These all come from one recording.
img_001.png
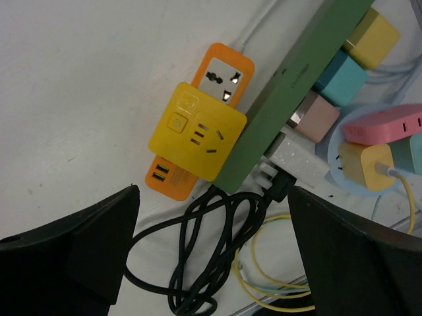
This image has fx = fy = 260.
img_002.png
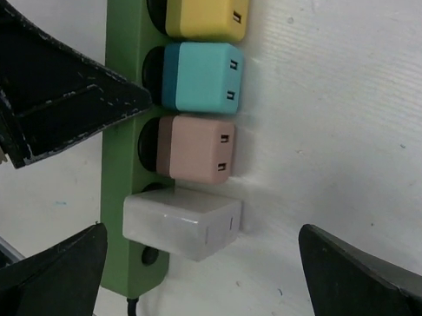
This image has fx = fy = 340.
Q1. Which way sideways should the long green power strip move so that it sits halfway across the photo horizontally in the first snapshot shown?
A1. Left.

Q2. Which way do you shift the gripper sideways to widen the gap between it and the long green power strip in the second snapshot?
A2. Right.

